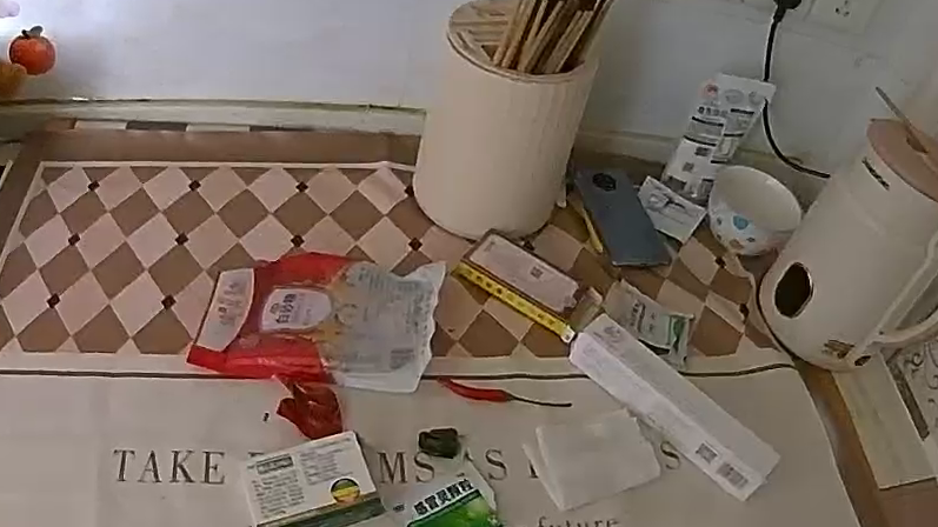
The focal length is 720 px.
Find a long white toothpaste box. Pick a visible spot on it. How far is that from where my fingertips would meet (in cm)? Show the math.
Where the fingertips would meet: pixel (526, 509), depth ~ 13.1 cm
Long white toothpaste box: pixel (610, 353), depth ~ 61.6 cm
Forward = object depth - fingertip depth = 61.6 - 13.1 = 48.5 cm
Right of the fingertips ~ 7.2 cm
Down from the fingertips ~ -0.9 cm
Total distance = sqrt(forward**2 + right**2 + down**2) = sqrt(48.5**2 + 7.2**2 + (-0.9)**2) = 49.0 cm
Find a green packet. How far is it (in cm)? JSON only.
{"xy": [453, 518], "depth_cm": 52.8}
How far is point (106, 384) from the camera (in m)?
0.521
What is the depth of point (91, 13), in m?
0.591
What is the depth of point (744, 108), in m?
0.765
